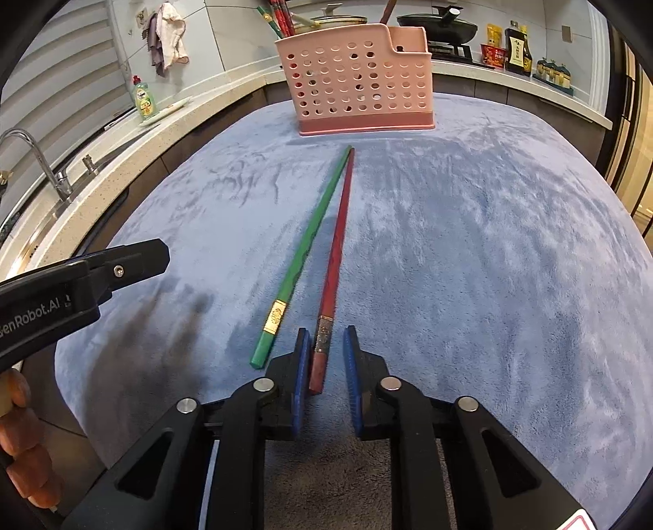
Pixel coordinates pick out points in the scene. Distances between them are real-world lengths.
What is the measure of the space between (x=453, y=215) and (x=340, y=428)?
0.155 metres

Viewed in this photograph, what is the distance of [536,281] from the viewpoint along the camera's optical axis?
11.7 cm

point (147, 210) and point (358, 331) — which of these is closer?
point (358, 331)

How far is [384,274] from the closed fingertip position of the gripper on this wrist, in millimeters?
50

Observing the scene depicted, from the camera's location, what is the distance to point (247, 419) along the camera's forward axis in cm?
6.1

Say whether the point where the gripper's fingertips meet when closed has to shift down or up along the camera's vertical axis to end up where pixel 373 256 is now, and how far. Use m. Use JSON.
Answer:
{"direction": "up", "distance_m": 0.047}

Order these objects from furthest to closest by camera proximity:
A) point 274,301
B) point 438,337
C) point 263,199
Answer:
1. point 263,199
2. point 274,301
3. point 438,337

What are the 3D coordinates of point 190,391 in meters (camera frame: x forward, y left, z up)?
(0.118, 0.079, -0.068)

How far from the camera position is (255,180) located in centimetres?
24.6

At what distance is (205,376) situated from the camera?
0.123 m

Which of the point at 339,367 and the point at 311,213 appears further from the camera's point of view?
the point at 311,213

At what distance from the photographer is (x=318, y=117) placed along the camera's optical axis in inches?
11.19

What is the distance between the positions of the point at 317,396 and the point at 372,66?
323mm

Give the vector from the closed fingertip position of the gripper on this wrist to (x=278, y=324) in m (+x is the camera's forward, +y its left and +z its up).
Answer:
(0.005, 0.028, 0.009)

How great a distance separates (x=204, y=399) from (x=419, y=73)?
36.8 cm

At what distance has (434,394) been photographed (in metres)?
0.099

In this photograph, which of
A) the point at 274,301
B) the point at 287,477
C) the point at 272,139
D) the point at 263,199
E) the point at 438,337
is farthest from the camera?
the point at 272,139

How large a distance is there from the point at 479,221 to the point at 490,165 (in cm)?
9.8

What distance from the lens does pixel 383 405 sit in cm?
7.2

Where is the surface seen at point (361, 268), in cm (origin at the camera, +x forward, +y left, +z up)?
(15.1, -2.0, 0.3)

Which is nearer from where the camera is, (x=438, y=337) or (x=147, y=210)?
(x=438, y=337)

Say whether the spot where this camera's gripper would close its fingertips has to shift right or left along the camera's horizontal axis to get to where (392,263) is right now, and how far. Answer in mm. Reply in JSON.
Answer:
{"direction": "right", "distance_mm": 37}

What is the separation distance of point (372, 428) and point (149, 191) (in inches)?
19.25

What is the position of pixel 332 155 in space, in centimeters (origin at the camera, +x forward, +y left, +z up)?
(25.0, -0.4, 12.7)

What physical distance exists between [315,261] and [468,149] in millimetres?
217

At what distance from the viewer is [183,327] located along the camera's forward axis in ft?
0.483

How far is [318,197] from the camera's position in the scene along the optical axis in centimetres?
20.4
